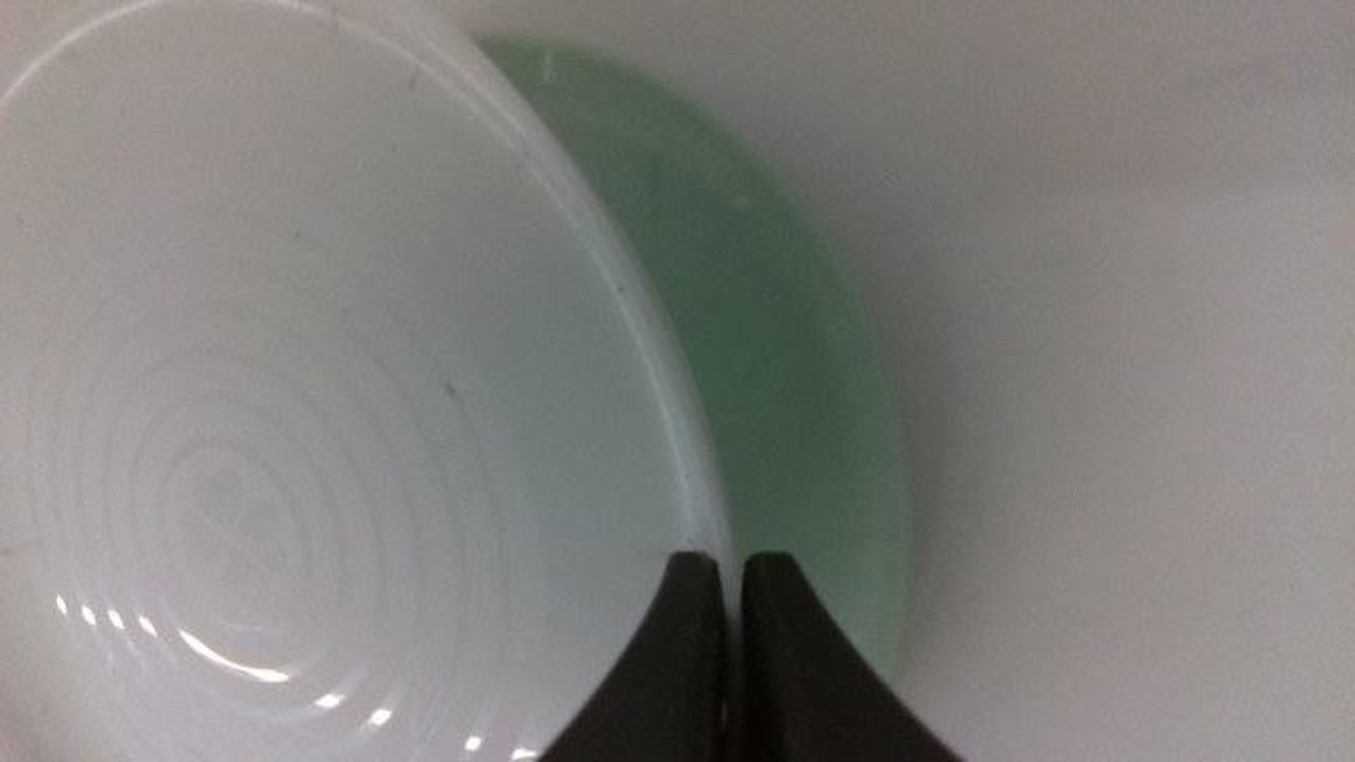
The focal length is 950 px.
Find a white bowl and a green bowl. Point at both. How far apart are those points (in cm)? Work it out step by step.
White bowl: pixel (360, 490), depth ≈ 13.5 cm
Green bowl: pixel (773, 327), depth ≈ 18.8 cm
Offset across the image ≈ 7.0 cm
Depth offset = 18.8 - 13.5 = 5.3 cm
Distance = √(offset across the image² + depth offset²) = √(7.0² + 5.3²) = 8.8 cm
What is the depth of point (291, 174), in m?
0.129
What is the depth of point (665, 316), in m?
0.195
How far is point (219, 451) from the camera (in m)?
0.142
